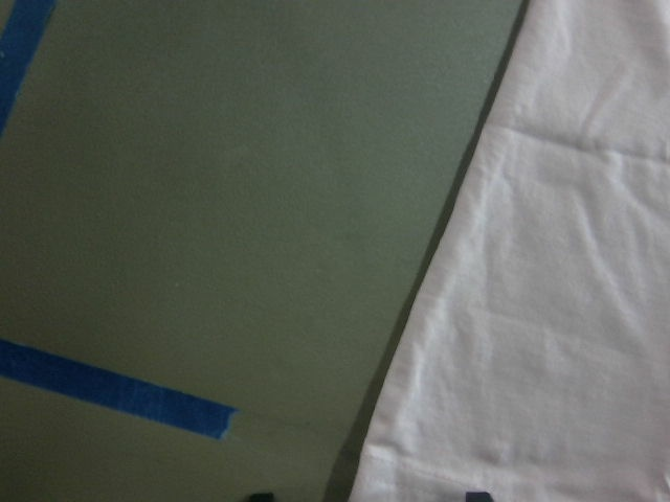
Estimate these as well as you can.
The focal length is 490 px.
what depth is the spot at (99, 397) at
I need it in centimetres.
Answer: The depth is 14 cm.
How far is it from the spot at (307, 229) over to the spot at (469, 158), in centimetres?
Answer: That's roughly 6 cm.
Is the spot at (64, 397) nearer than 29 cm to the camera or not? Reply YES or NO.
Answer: YES.
